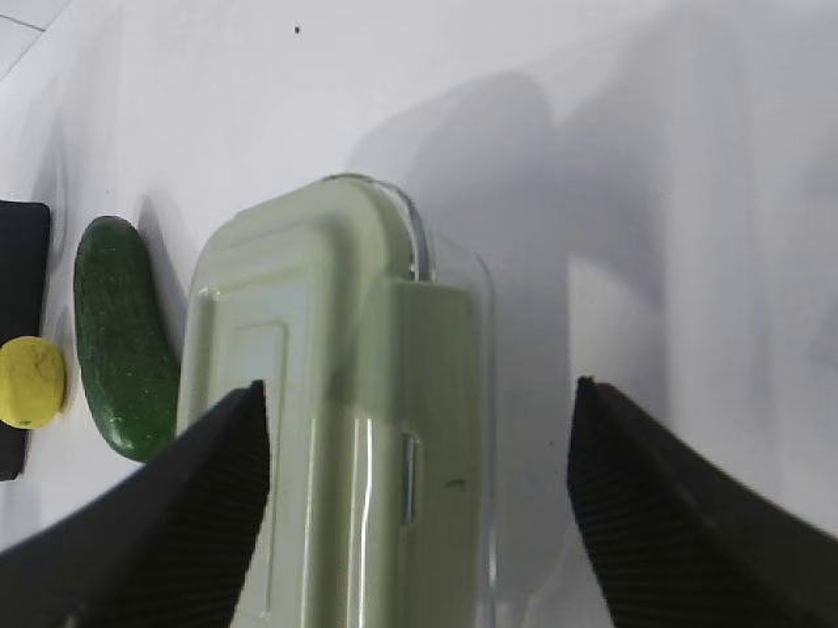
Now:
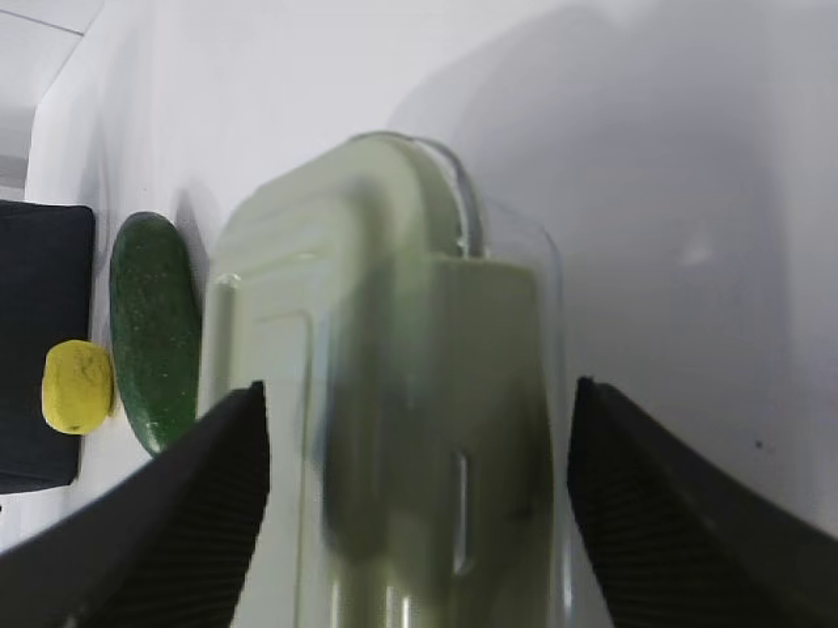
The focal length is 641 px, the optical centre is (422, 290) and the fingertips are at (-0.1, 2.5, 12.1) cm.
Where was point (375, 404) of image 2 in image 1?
[343, 400]
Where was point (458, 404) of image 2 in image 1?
[410, 397]
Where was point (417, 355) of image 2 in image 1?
[379, 359]
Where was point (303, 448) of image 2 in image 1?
[278, 438]
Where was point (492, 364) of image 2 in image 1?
[437, 366]
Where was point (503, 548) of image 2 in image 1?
[441, 508]
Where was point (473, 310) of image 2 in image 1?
[422, 323]
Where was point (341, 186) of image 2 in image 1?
[314, 218]
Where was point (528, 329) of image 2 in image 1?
[464, 338]
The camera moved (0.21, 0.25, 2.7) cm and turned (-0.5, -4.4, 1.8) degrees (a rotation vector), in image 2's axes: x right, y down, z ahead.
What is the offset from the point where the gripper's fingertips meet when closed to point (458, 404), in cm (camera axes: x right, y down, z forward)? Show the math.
Match in image 1: (410, 397)
Lens distortion: small, but the point shifts too little to triangulate reliably
Depth by eye: about 10.5 cm
Right of the camera = (x - centre x) * depth / focal length = (458 - 422) * 10.5 / 641 = 0.6 cm
Down from the camera = (y - centre y) * depth / focal length = (404 - 290) * 10.5 / 641 = 1.9 cm
From the fingertips = (right, down, depth) - fingertips = (0.6, 1.9, 10.5) - (-0.1, 2.5, 12.1) = (0.7, -0.6, -1.6) cm
Is that point where the fingertips would close? maybe
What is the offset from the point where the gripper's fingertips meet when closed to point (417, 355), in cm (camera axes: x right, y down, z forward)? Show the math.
Match in image 1: (379, 359)
Lens distortion: small, but the point shifts too little to triangulate reliably
Depth by eye: about 10.7 cm
Right of the camera = (x - centre x) * depth / focal length = (417 - 422) * 10.7 / 641 = -0.1 cm
Down from the camera = (y - centre y) * depth / focal length = (355 - 290) * 10.7 / 641 = 1.1 cm
From the fingertips = (right, down, depth) - fingertips = (-0.1, 1.1, 10.7) - (-0.1, 2.5, 12.1) = (0.0, -1.4, -1.4) cm
Is that point where the fingertips would close? no
